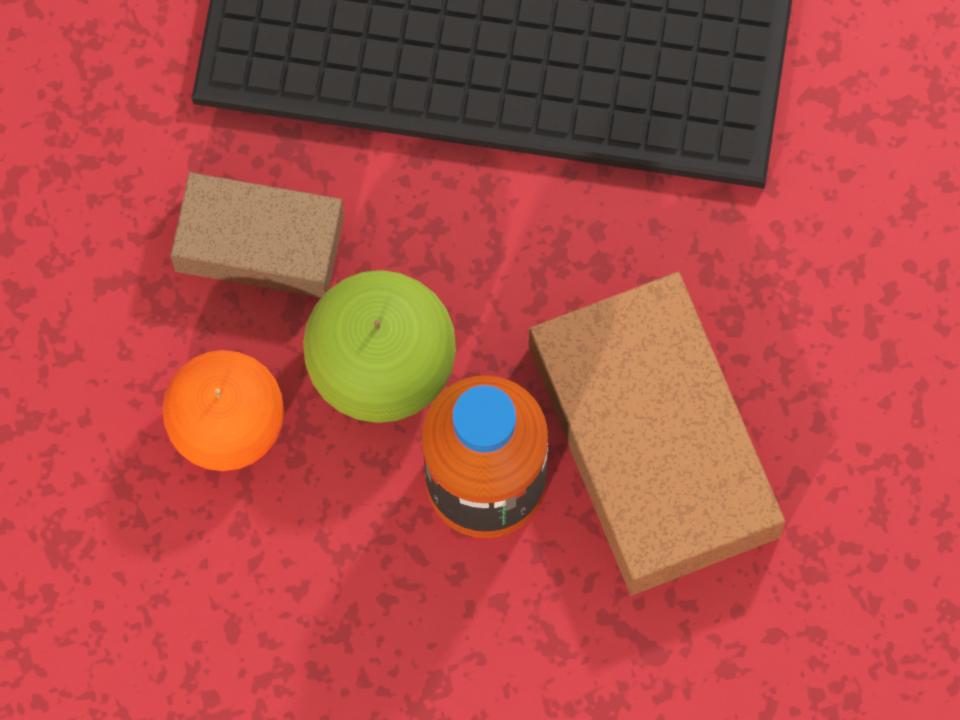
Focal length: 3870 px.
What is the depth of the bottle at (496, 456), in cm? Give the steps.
True span: about 5.9 cm
Edges: (424, 456), (546, 456)
Span in pixels = 546 - 424 = 122 px
Depth = focal length * true span / span in pixels = 3870 * 5.9 / 122 = 187.2 cm
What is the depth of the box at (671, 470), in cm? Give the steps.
True span: about 14.3 cm
Edges: (602, 301), (710, 564)
Span in pixels = sqrt((710 - 602)^2 + (564 - 301)^2) = 284 px
Depth = focal length * true span / span in pixels = 3870 * 14.3 / 284 = 194.9 cm
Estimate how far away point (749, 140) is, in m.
1.999
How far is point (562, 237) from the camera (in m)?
2.004
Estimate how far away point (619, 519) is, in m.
1.924
